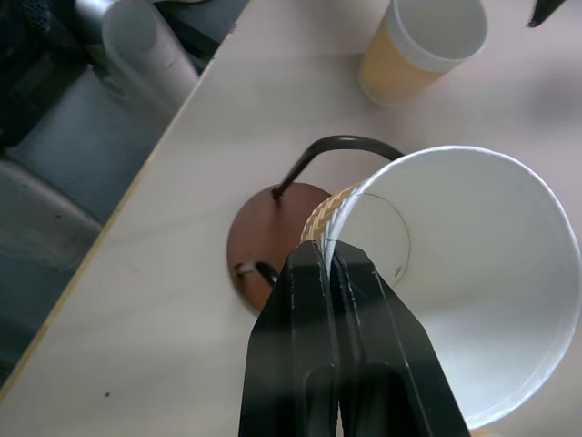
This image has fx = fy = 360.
Q: How far back from the lens is point (473, 181)? Answer in a sentence.
A: The camera is separated from point (473, 181) by 9.2 centimetres.
Q: Find the distance between point (233, 187) and point (261, 214). Answer in a sentence.
A: Measured point to point, point (233, 187) and point (261, 214) are 3.1 centimetres apart.
Q: what is the distance from camera to point (261, 214) minus the distance to point (414, 263)
Answer in a sentence.
A: The depth gap between point (414, 263) and the farther point (261, 214) is 11.3 centimetres.
Q: Is point (92, 254) out past 40 centimetres from the camera? Return a boolean.
A: false
